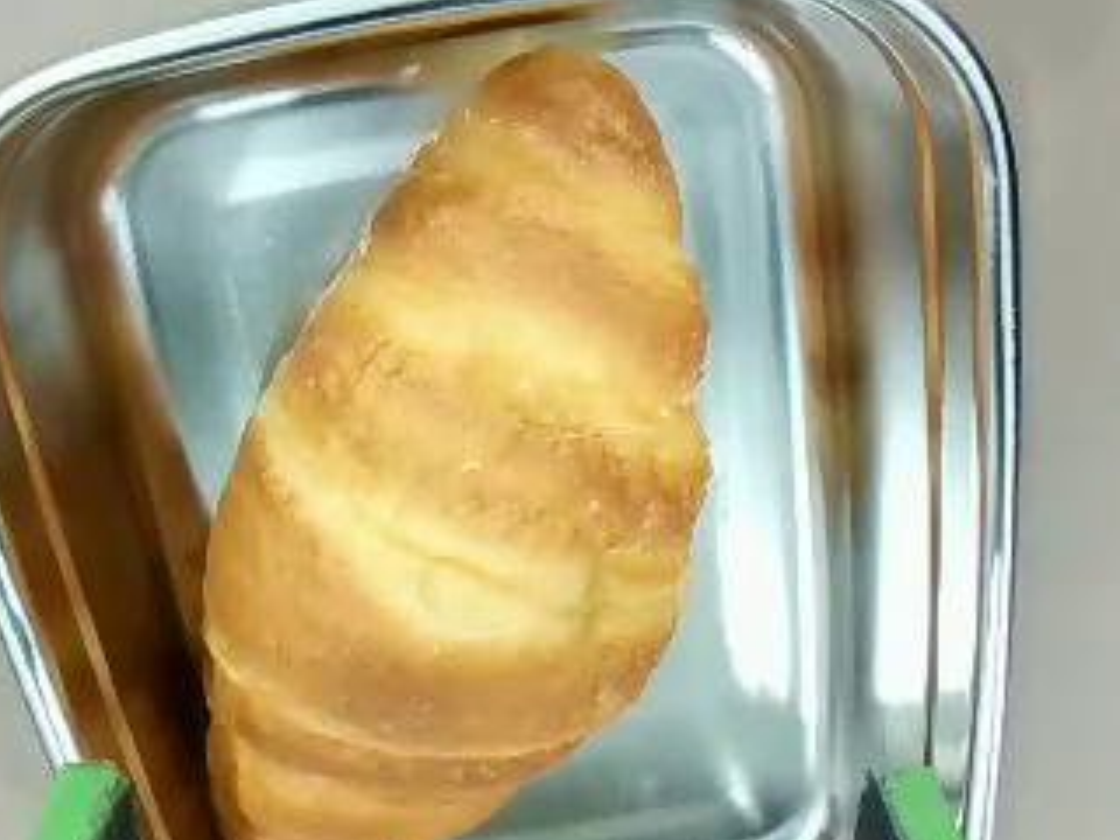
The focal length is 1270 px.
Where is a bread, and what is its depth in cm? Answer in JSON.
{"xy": [470, 470], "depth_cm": 15.5}
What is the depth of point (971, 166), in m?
0.135
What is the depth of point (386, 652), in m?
0.161
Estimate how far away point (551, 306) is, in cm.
15.5
